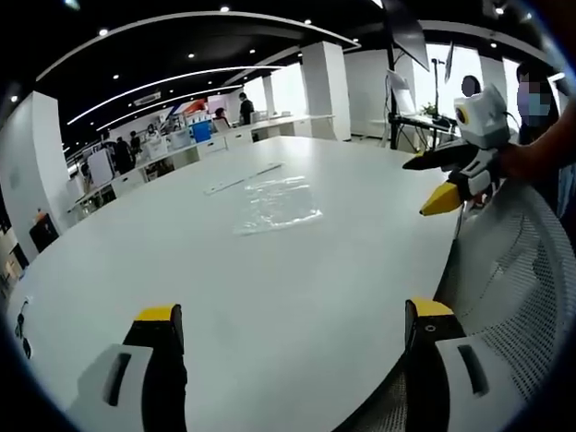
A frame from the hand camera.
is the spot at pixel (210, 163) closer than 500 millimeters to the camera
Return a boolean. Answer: False
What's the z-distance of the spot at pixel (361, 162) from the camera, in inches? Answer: 24.7 inches
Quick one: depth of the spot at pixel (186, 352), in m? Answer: 0.159 meters
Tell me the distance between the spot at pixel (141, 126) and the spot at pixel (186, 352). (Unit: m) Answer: 7.688 meters
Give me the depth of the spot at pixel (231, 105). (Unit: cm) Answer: 607.9 centimeters
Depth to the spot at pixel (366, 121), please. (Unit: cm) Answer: 426.2 centimeters
